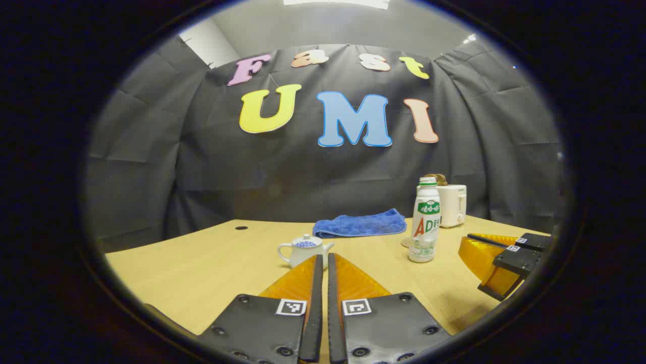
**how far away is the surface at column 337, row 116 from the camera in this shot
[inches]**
Close to 28.2in.

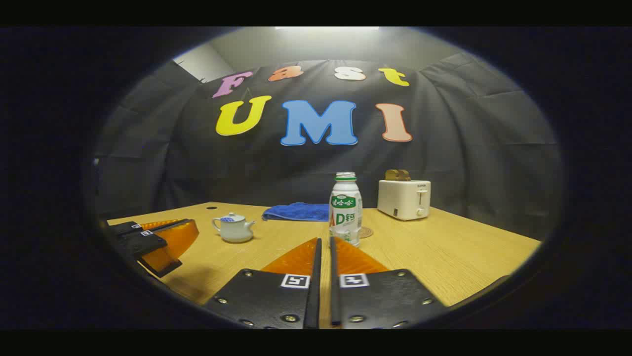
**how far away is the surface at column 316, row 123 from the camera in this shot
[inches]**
Close to 24.9in.

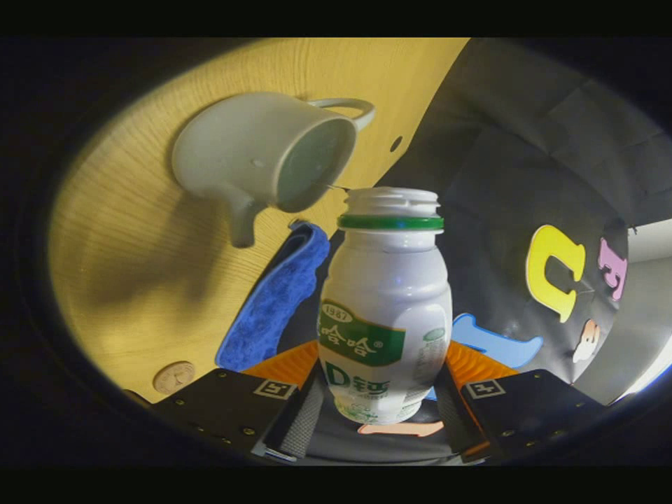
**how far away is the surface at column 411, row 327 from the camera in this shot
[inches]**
Close to 2.8in.

